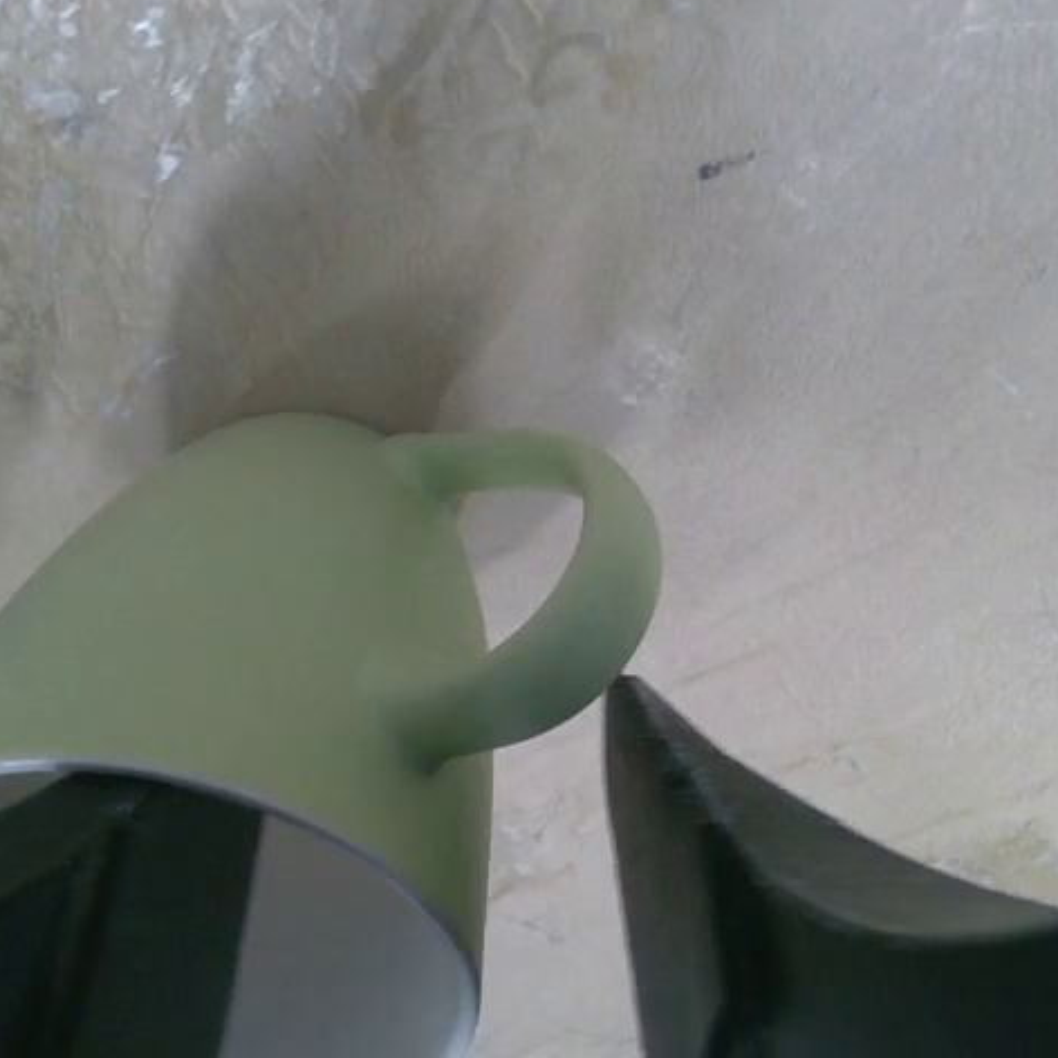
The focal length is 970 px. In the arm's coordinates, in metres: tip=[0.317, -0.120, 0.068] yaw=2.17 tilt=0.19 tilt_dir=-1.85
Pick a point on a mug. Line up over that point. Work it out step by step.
Mug: at (234, 653)
Going straight down, the gripper lands at: (454, 612)
Error right in the image ≈ -0.021 m
Error up in the image ≈ 0.026 m (measured parallel to the ground, though from here the point appears below the landing spot)
Image right, in the arm's axes = (cos(yaw), sin(yaw)) = (cos(2.17), sin(2.17)) = (-0.564, 0.826)
Image up, in the arm's axes = (-sin(yaw), cos(yaw)) = (-0.826, -0.564)
Move = error right * image right + error up * image up = -0.021 * (-0.564, 0.826) + 0.026 * (-0.826, -0.564) = (-0.010, -0.032) m
Target = tip + move = (0.317, -0.120) + (-0.010, -0.032) = (0.307, -0.152) m
Distance to move = sqrt((-0.010)^2 + (-0.032)^2) = 0.034 m
Lined up before the move (within 0.02 m)? 0.034 >= 0.02, so no
